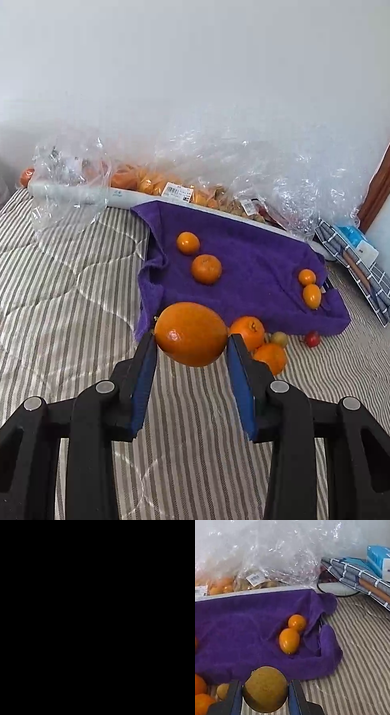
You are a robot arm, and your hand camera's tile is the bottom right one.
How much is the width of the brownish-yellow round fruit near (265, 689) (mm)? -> About 24 mm.
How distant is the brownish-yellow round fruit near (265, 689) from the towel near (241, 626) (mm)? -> About 299 mm.
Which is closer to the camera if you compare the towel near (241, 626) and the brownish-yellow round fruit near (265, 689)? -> The brownish-yellow round fruit is in front.
